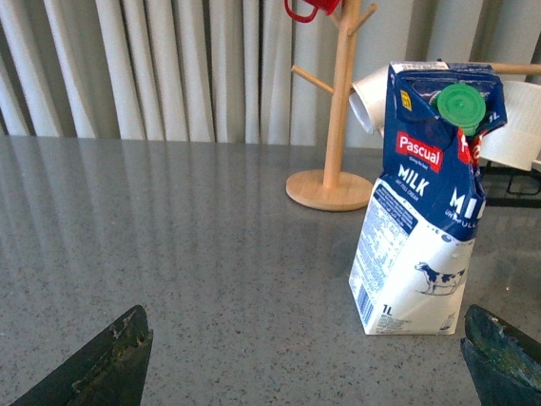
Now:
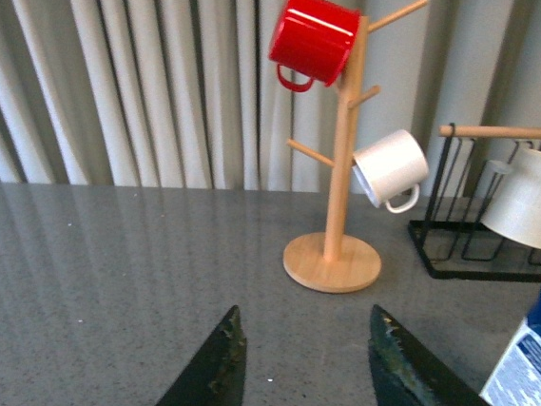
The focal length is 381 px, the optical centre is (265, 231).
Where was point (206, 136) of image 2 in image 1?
[210, 89]
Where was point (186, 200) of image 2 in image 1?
[190, 150]
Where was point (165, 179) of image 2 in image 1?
[170, 132]
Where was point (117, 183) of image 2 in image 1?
[123, 137]
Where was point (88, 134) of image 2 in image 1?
[97, 88]
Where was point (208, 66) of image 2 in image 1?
[214, 18]
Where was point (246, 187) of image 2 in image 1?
[248, 141]
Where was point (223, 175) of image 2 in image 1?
[226, 129]
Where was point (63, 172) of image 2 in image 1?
[71, 128]
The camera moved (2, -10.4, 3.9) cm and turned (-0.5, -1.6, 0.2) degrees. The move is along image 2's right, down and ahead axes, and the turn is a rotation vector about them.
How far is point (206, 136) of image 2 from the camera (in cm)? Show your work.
Match in image 1: (210, 89)
Lens distortion: small
Corrected for the turn = (210, 89) rotated by (0.5, 1.6, -0.2) degrees = (220, 86)
Parallax in y = 86 - 136 = -50 px
Pixels from centre = 86 - 231 = -145 px
Depth = (focal length · move down - pixels from centre · move ahead) / parallax = (381 · (-10.4) - (-145) · 3.9) / (-50) = (-3962.4 - (-565.5)) / (-50) = -3396.9 / (-50) = 67.9 cm
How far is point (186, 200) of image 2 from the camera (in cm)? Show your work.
Match in image 1: (190, 150)
Lens distortion: small
Corrected for the turn = (190, 150) rotated by (0.5, 1.6, -0.2) degrees = (201, 147)
Parallax in y = 147 - 200 = -53 px
Pixels from centre = 147 - 231 = -84 px
Depth = (focal length · move down - pixels from centre · move ahead) / parallax = (381 · (-10.4) - (-84) · 3.9) / (-53) = (-3962.4 - (-327.6)) / (-53) = -3634.8 / (-53) = 68.6 cm
